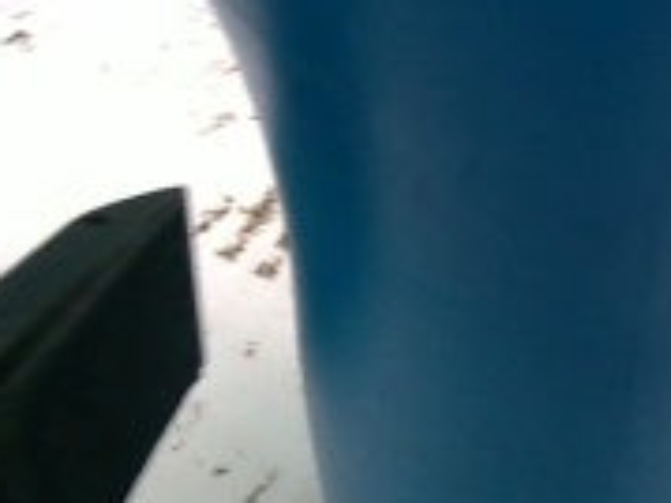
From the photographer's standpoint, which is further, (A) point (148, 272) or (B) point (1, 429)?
(A) point (148, 272)

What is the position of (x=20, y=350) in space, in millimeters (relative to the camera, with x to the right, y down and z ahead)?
(-24, 7, 69)

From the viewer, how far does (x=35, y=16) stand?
0.927ft

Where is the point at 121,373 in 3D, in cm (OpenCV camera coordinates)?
(-1.9, 1.1, 8.2)

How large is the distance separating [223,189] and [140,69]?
6.4 centimetres

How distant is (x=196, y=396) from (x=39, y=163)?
0.09 metres

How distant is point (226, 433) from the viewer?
0.549 feet

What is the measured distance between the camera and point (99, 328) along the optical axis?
7.7 cm

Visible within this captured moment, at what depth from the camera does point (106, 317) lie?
0.08 metres

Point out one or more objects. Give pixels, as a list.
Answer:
- bottle (654, 197)

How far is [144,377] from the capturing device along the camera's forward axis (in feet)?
0.28

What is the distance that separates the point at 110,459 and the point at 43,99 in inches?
7.55

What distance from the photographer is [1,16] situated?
285 mm

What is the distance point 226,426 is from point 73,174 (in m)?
0.09

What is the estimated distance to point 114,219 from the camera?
8.9cm

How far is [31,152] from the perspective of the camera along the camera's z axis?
235 millimetres
